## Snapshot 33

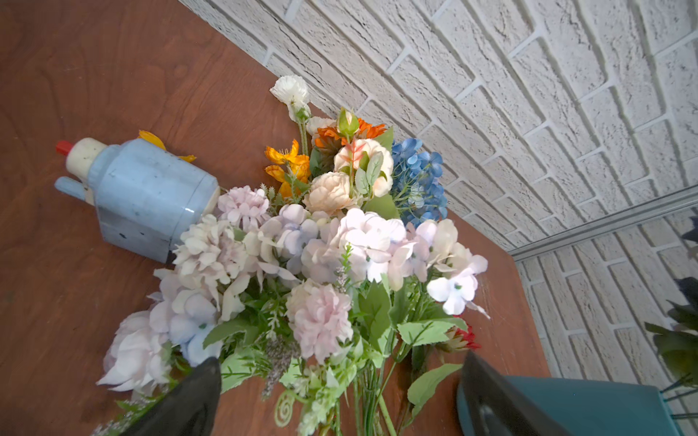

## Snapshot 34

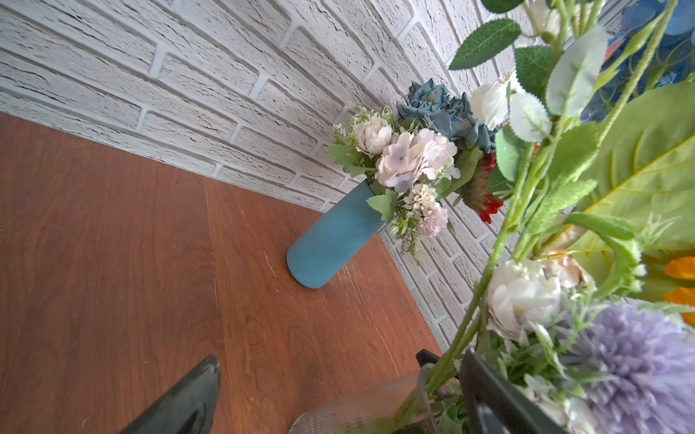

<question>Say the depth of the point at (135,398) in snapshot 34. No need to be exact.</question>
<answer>Approximately 23 cm</answer>
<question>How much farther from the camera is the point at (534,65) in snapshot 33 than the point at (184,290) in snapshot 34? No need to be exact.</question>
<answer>9 cm</answer>
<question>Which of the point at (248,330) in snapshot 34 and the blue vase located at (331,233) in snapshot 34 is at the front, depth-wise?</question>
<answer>The point at (248,330) in snapshot 34</answer>
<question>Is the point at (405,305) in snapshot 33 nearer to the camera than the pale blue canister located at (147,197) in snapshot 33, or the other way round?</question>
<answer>The pale blue canister located at (147,197) in snapshot 33</answer>
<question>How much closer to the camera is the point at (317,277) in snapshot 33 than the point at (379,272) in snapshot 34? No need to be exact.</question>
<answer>53 cm</answer>
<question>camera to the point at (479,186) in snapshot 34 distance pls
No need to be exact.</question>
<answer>Approximately 34 cm</answer>
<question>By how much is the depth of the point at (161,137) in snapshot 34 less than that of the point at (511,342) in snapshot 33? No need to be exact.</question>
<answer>15 cm</answer>
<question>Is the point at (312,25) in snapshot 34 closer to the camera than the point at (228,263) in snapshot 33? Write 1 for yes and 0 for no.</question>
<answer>0</answer>
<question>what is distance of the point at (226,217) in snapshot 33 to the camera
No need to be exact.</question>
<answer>Approximately 18 cm</answer>
